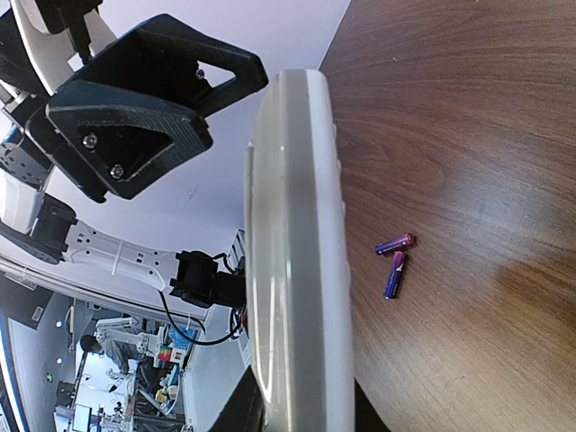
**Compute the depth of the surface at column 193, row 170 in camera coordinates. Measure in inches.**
Its depth is about 25.9 in.

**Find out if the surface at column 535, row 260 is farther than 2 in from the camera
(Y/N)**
Y

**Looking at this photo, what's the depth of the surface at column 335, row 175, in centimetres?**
I'd estimate 6.7 cm.

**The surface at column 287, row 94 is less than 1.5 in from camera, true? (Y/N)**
N

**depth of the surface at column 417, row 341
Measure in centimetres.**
Estimated at 22.0 cm.

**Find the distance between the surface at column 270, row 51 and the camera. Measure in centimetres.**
It's 61.4 cm away.

